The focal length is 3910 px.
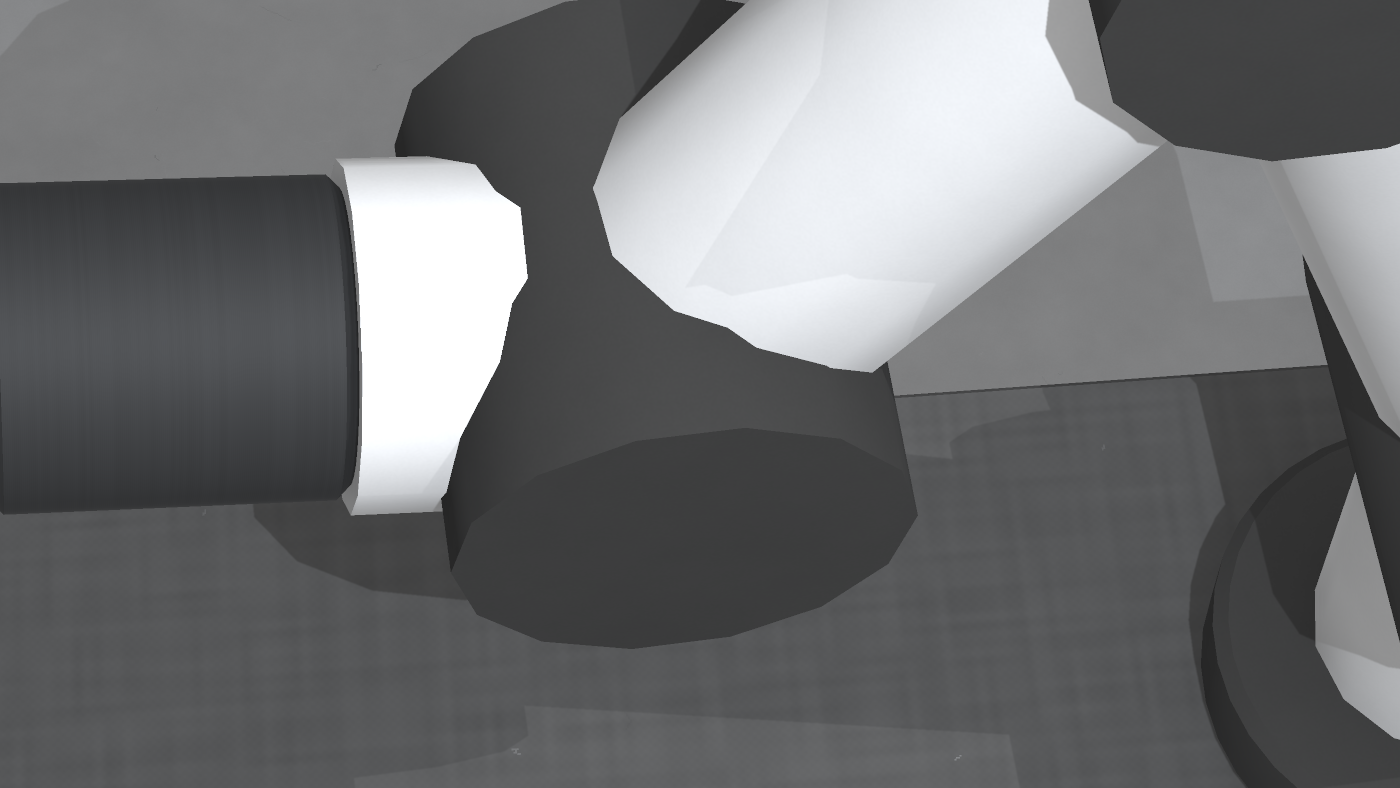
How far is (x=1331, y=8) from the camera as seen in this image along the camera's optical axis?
72.6 centimetres

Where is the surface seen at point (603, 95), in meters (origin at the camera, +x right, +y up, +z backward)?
(-0.021, 0.066, -0.860)

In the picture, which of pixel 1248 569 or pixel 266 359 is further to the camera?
pixel 1248 569

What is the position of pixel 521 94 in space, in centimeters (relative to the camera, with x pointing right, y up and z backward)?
(-4.0, 6.6, -86.7)

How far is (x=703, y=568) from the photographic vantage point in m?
0.876

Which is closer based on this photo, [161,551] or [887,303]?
[887,303]

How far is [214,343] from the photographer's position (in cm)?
83.6

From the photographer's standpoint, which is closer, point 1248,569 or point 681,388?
point 681,388

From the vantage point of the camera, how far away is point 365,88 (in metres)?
2.186

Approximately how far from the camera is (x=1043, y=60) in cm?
76.6

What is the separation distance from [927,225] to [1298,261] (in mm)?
1367

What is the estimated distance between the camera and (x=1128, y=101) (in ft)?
2.440

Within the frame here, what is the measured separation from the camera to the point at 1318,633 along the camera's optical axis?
1118 mm

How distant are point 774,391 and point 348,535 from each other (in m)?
0.368

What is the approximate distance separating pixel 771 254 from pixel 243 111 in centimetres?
139.3

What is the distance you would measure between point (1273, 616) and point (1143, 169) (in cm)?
106.0

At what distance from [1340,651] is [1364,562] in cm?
5.1

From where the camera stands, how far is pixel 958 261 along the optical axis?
812 mm

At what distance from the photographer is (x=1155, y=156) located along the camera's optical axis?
2171 mm

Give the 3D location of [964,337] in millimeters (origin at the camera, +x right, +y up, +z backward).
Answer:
(143, 31, -2113)

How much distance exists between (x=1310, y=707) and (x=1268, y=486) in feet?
0.241
